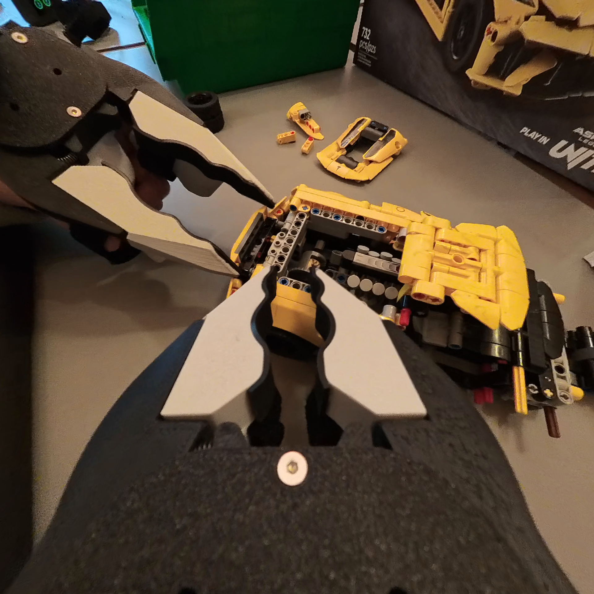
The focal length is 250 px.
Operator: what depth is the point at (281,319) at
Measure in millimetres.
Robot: approx. 141mm
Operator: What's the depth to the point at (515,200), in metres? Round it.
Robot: approx. 0.26m
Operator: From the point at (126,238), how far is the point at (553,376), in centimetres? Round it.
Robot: approx. 25cm
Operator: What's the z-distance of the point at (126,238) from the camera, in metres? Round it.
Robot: approx. 0.14m
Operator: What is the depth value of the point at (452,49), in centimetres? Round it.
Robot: approx. 29cm
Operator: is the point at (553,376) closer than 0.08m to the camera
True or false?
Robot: false
